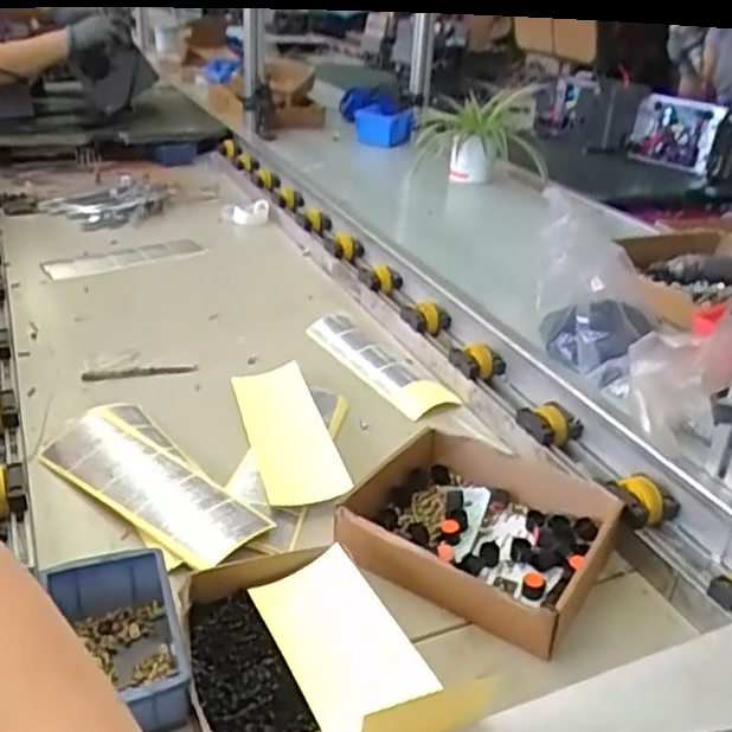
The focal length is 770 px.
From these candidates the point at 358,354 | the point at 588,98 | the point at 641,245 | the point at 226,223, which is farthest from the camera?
the point at 588,98

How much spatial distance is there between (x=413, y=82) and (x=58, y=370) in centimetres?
140.3

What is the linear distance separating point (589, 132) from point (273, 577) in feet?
5.746

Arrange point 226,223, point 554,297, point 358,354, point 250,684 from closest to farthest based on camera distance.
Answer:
point 250,684
point 554,297
point 358,354
point 226,223

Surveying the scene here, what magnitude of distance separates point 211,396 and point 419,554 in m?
0.444

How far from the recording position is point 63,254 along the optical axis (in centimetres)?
132.6

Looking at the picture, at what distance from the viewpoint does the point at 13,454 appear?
776 millimetres

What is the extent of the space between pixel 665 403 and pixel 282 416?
49.8 cm

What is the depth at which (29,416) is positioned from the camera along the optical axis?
0.913 metres

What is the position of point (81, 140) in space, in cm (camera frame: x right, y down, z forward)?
(-64.6, -51.2, 173.9)

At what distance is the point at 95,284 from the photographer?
1309 millimetres

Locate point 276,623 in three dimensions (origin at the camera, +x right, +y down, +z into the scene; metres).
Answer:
(-0.069, 0.199, 0.591)

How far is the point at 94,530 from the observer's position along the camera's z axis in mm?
713

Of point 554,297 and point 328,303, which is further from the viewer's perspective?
point 328,303

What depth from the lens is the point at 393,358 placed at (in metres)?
1.050

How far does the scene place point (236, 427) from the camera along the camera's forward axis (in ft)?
3.390

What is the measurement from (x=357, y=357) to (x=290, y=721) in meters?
0.632

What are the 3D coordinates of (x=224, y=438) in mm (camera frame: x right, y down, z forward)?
(-193, 99, 1043)

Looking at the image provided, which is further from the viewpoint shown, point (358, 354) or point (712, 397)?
point (358, 354)

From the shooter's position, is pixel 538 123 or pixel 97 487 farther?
pixel 538 123

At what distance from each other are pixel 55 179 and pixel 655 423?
1.469 m

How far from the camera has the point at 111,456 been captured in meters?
0.789

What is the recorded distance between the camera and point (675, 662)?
0.526 meters
